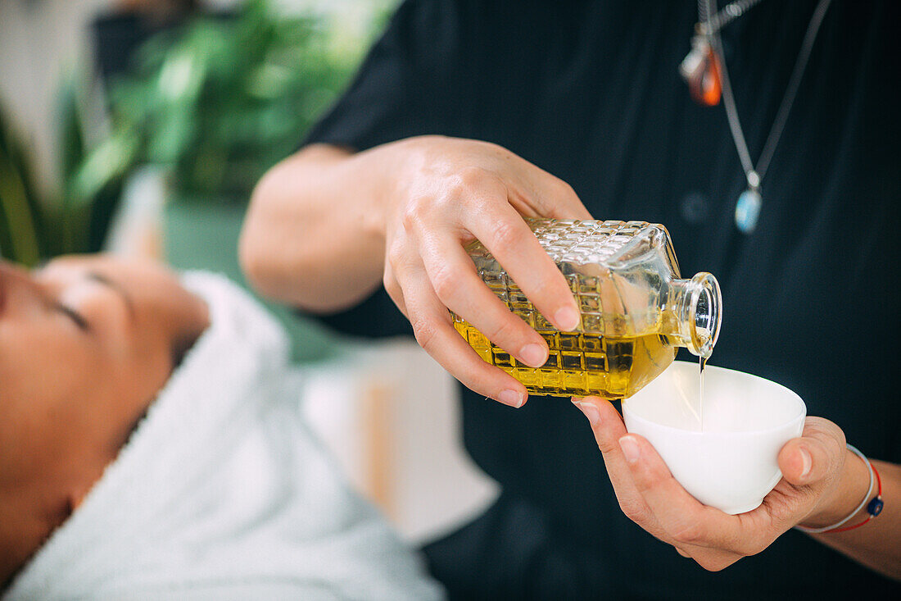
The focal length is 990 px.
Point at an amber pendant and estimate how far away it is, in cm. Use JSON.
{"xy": [703, 72], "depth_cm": 55.6}
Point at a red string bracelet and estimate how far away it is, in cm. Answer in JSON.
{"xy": [871, 505], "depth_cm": 47.7}
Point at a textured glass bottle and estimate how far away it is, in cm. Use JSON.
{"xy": [608, 307], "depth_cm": 40.9}
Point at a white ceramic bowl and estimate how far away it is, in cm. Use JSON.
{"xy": [723, 435], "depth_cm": 40.1}
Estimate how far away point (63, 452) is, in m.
0.57
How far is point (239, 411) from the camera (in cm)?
66.7
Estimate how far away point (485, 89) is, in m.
0.65
